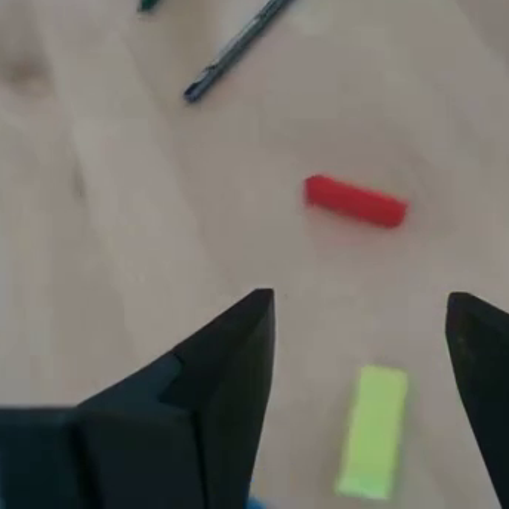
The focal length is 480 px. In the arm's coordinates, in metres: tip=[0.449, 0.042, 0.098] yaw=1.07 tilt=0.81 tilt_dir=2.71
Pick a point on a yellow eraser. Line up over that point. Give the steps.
Yellow eraser: at (372, 429)
Spot straight below the gripper: (356, 390)
Error right in the picture ≈ 0.006 m
Error up in the picture ≈ -0.016 m
Picture right, in the arm's axes = (cos(yaw), sin(yaw)) = (cos(1.07), sin(1.07)) = (0.480, 0.877)
Picture up, in the arm's axes = (-sin(yaw), cos(yaw)) = (-0.877, 0.480)
Move = error right · picture right + error up · picture up = 0.006 · (0.480, 0.877) + (-0.016) · (-0.877, 0.480) = (0.017, -0.002) m
New position = tip + move = (0.449, 0.042) + (0.017, -0.002) = (0.466, 0.040) m
Distance to move = √(0.017² + (-0.002)²) = 0.017 m
Lined up already (within 0.02 m)? 0.017 < 0.02, so yes
